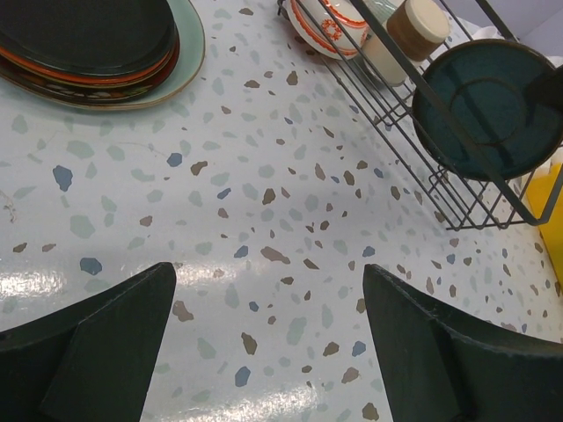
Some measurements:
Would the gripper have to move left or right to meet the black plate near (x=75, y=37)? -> Confirmed: left.
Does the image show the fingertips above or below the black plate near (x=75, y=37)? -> The fingertips appear below the black plate near (x=75, y=37) in the image.
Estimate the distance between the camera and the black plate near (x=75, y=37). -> I'd say 25.7 centimetres.
